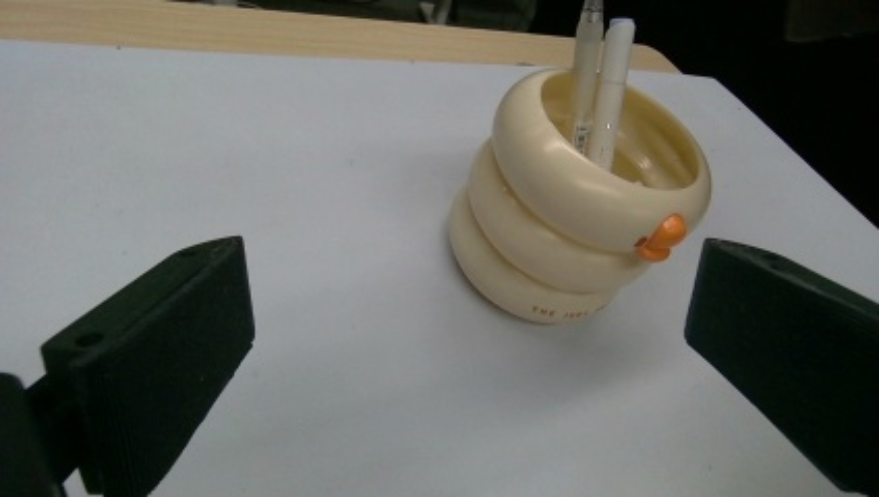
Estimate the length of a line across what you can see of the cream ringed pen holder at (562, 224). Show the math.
Physical size ~ 12.7 cm
Edges: (522, 318), (636, 90)
Size in pixels = sqrt((636 - 522)**2 + (318 - 90)**2) = 255 px
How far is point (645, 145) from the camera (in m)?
0.231
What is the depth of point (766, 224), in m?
0.369
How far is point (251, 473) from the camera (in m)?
0.164
